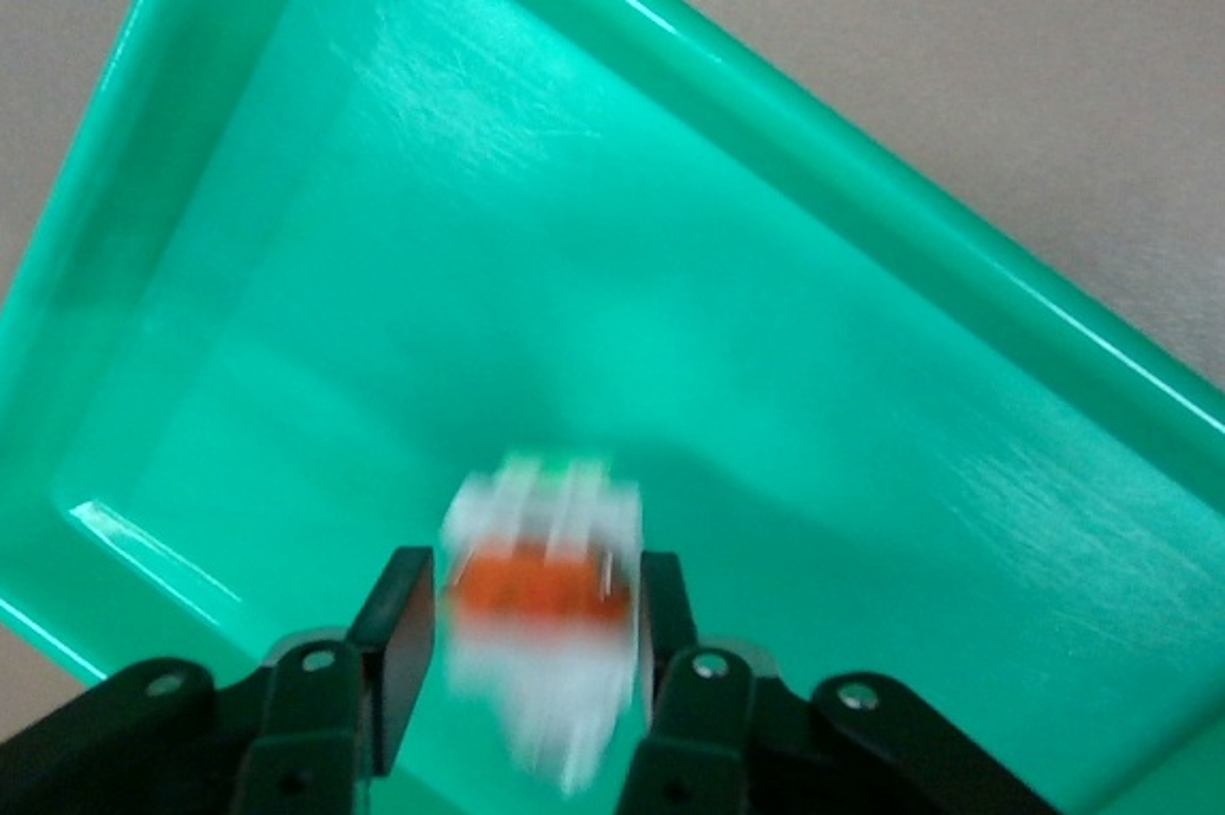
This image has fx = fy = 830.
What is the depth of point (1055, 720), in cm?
21.7
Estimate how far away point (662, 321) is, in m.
0.208
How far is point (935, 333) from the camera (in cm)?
19.7
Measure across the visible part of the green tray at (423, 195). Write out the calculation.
Real size ≈ 25.7 cm
Edge pixels: (48, 210), (1179, 366)
Apparent size = √((1179 - 48)² + (366 - 210)²) = 1142 px
